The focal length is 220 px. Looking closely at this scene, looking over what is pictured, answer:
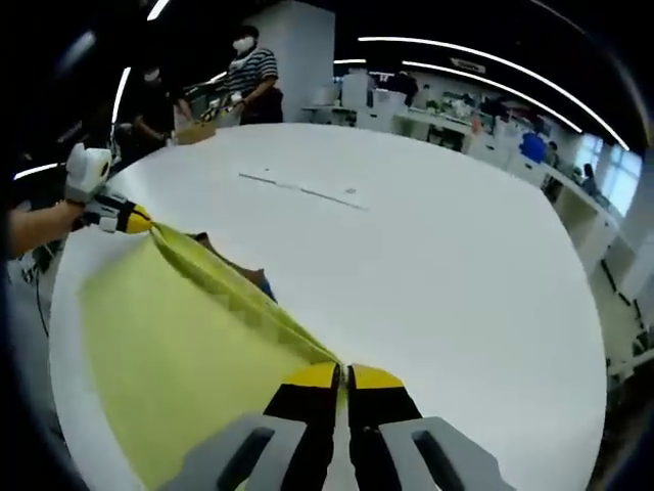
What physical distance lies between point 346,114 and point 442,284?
3.066 metres

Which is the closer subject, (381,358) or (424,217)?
(381,358)

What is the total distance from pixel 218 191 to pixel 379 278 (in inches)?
12.84

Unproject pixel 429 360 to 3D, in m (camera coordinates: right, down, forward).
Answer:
(0.067, 0.072, 0.138)

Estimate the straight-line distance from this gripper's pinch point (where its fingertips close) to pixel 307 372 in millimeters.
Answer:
42

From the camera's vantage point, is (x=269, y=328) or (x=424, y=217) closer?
(x=269, y=328)

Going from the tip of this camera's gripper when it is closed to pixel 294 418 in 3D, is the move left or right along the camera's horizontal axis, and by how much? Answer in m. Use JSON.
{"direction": "left", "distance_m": 0.026}

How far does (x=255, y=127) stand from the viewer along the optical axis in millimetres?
906

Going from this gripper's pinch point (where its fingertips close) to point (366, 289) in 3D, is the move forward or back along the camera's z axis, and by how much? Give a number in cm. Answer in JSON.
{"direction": "forward", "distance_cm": 5.9}

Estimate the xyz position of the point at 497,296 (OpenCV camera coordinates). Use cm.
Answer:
(16.4, 3.5, 17.9)

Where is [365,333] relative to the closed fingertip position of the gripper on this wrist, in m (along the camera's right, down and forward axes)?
(0.009, -0.002, 0.028)

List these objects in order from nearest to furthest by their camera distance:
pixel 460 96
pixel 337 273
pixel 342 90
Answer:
pixel 337 273 < pixel 342 90 < pixel 460 96

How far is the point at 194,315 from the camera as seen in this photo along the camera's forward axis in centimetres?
15.1

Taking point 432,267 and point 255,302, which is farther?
point 432,267

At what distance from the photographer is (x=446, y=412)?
10.8 centimetres

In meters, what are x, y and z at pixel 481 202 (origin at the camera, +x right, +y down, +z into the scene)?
(0.271, -0.114, 0.333)

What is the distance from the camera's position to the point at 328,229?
250 mm

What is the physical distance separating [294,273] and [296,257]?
0.075 feet

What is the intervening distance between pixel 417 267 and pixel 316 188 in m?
0.207

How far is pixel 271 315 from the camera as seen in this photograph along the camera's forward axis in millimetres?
154

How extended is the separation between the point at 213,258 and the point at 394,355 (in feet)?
0.615

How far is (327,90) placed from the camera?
194.8cm

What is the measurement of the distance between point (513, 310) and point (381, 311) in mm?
145

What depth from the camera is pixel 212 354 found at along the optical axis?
0.131 metres

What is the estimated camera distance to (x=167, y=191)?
0.372m

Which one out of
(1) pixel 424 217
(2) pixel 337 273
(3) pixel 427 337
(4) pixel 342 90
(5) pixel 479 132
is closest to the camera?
(3) pixel 427 337

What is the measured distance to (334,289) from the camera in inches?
7.34
